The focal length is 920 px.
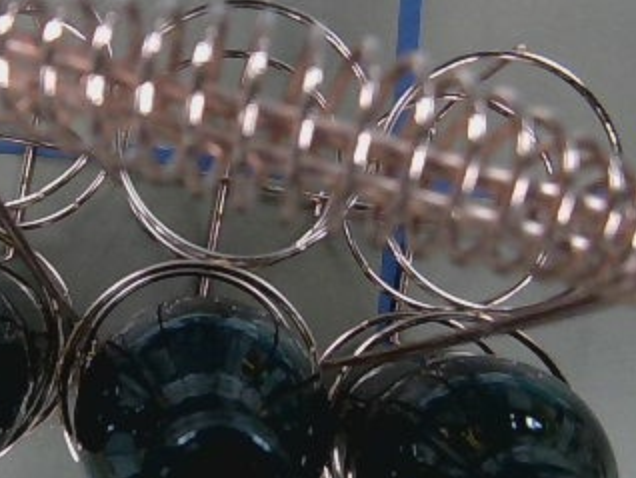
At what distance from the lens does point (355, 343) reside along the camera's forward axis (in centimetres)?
41.2

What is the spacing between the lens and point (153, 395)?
226 mm

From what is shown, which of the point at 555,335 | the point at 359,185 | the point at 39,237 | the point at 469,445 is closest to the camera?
the point at 359,185

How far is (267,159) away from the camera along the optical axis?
0.325 feet

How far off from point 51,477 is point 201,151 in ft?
1.080

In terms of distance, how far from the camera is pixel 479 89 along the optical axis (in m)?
0.432

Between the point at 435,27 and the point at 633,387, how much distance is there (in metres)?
0.185

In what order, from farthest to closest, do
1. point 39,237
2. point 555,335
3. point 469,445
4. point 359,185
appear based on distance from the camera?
point 555,335 → point 39,237 → point 469,445 → point 359,185

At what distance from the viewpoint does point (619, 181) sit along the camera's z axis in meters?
0.099

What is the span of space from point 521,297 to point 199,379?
23.1 centimetres

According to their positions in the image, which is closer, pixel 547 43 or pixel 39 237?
pixel 39 237

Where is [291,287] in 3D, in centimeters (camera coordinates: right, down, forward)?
(-1.2, 2.1, 41.2)

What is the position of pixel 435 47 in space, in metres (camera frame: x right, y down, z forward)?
(0.052, -0.086, 0.433)

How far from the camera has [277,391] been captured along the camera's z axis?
229 millimetres

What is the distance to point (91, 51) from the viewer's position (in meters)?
0.095

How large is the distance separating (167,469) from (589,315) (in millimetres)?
309

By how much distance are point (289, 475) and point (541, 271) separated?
0.076 m

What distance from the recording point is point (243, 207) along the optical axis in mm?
412

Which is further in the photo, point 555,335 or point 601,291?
point 555,335

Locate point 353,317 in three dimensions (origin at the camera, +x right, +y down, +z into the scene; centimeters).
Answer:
(1.5, 3.5, 41.5)

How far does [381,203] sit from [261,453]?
74 mm

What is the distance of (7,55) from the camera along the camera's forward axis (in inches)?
3.76
